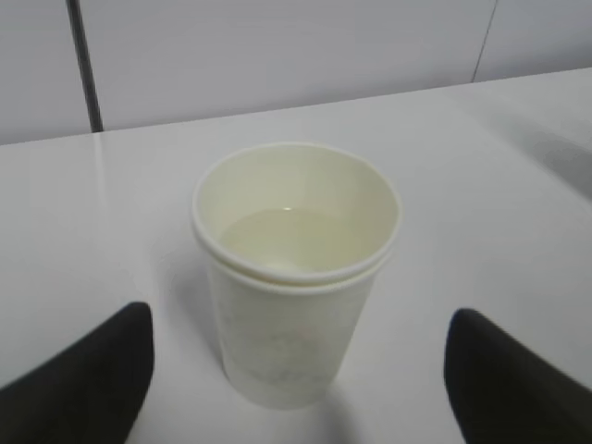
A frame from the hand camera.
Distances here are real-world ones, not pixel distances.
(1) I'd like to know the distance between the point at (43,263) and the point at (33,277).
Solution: 0.4 in
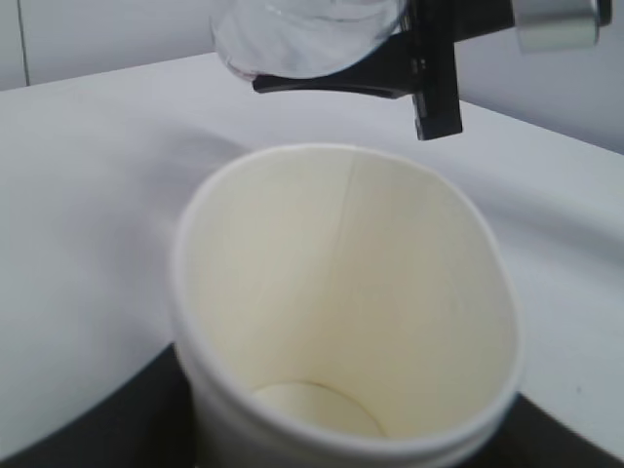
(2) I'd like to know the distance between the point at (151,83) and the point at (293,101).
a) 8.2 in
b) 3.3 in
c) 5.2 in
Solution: c) 5.2 in
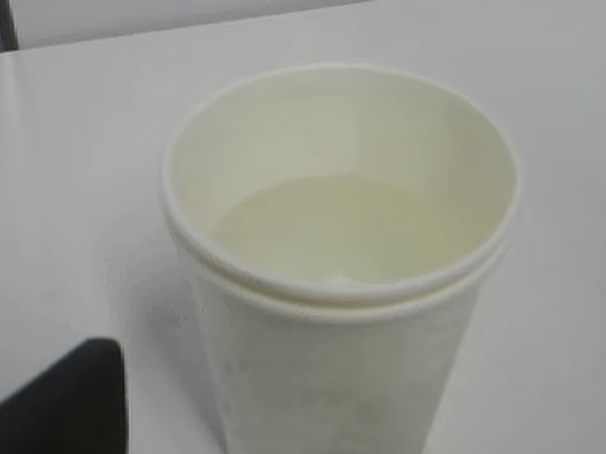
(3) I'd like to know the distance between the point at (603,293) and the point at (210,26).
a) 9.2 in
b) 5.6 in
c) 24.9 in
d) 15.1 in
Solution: a) 9.2 in
